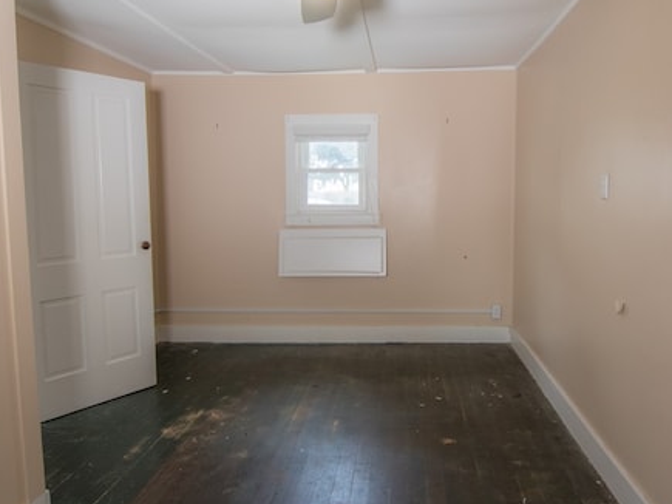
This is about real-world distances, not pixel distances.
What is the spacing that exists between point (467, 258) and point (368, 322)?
3.35ft

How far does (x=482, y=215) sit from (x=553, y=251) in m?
1.06

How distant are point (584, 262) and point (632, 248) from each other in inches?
18.7

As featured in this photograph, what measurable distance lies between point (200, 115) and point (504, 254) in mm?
2850

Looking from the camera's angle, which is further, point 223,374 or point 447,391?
point 223,374

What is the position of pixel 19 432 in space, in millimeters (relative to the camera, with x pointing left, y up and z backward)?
(1157, -663, -1814)

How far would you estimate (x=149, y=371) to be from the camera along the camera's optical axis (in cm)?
314

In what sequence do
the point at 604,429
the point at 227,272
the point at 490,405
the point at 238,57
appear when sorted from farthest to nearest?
the point at 227,272
the point at 238,57
the point at 490,405
the point at 604,429

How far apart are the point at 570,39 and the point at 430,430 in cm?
229

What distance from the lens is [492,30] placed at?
2.51 metres

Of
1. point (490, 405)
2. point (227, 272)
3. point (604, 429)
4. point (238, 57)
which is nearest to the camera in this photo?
point (604, 429)

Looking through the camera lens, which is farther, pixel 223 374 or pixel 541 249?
pixel 223 374

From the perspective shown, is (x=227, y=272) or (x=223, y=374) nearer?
(x=223, y=374)

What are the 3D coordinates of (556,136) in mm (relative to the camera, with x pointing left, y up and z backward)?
(-1337, 696, -2382)

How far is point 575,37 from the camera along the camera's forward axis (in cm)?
206

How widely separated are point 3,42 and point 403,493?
2327 mm

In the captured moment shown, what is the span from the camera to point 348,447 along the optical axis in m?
2.26

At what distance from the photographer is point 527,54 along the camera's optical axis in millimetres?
2929

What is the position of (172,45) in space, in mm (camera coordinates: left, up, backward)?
(1108, 1437, -3079)

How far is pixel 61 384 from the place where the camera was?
2.80 m

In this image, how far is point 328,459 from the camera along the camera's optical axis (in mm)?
2175

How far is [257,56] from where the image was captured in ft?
10.5

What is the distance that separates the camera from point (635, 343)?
61.4 inches
